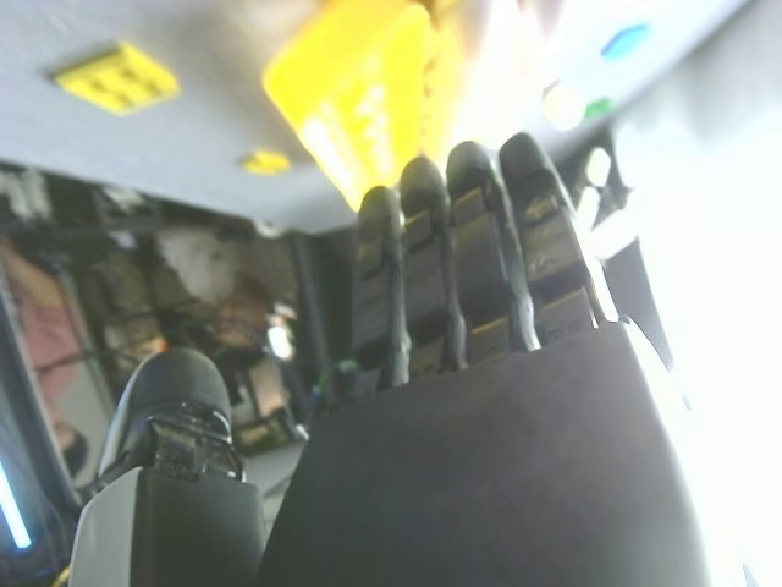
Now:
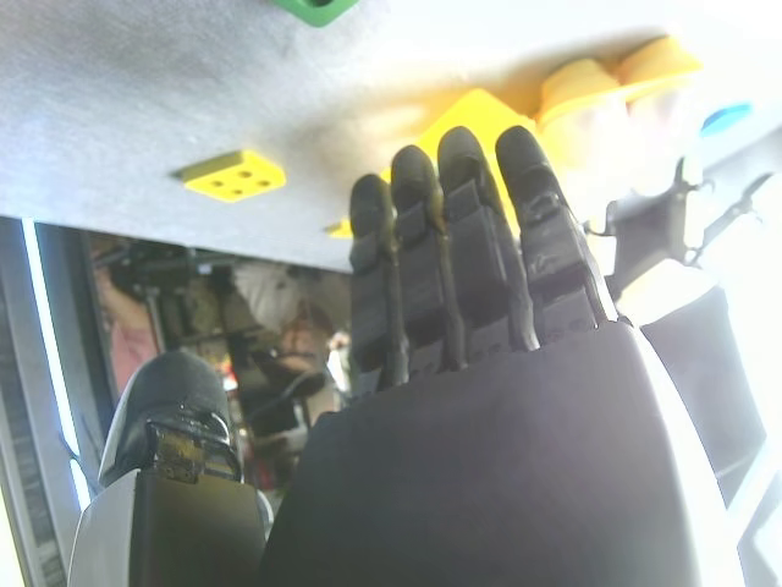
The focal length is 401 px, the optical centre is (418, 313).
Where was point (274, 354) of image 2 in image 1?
[211, 329]
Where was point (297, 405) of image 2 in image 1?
[240, 381]
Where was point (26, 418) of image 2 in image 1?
out of view
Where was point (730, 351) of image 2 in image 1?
[646, 284]
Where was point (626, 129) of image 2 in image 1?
[518, 21]
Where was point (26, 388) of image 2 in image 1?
out of view
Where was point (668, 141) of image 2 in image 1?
[559, 35]
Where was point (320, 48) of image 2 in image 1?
out of view
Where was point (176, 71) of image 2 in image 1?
out of view
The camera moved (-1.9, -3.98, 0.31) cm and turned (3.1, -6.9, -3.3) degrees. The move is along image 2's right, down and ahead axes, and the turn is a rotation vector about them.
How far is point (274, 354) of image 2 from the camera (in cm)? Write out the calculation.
Same point in image 1: (211, 329)
Lens distortion: small
Without the rotation = (211, 329) rotated by (-3.1, 6.9, 3.3) degrees = (267, 339)
Parallax in y = 339 - 354 = -15 px
Pixels from centre = 339 - 313 = 26 px
Depth = (focal length * move down - pixels from centre * move ahead) / parallax = (401 * (-3.98) - 26 * 0.31) / (-15) = (-1595.98 - 8.06) / (-15) = -1604.04 / (-15) = 106.9 cm
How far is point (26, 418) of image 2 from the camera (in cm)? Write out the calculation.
Same point in image 1: out of view, so can't triangulate
Estimated depth: about 30.7 cm
